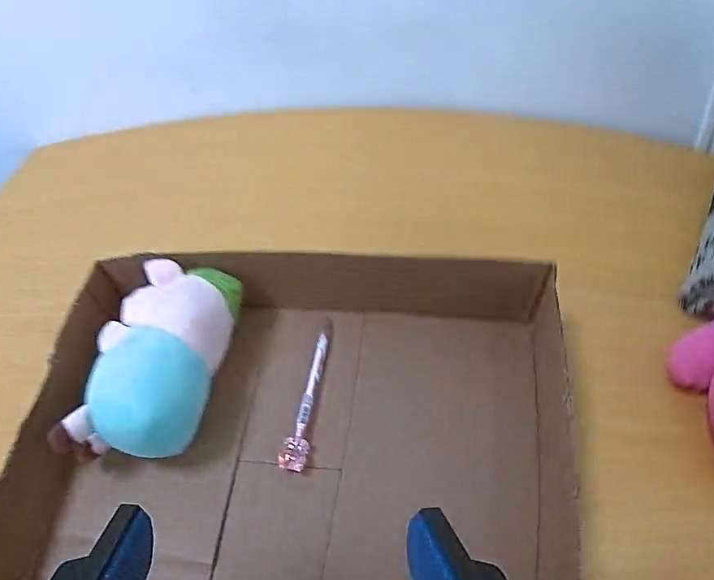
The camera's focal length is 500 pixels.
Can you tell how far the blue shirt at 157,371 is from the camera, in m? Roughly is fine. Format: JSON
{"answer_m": 0.36}
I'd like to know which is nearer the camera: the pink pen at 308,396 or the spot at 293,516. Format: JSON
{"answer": "spot at 293,516"}
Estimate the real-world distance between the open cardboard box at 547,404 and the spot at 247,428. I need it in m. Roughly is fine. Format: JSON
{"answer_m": 0.25}
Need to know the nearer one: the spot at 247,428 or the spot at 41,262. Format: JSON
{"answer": "spot at 247,428"}
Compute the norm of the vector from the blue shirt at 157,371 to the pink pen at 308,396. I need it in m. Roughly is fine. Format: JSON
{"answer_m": 0.13}
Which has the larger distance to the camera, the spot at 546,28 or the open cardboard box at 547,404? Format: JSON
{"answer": "spot at 546,28"}
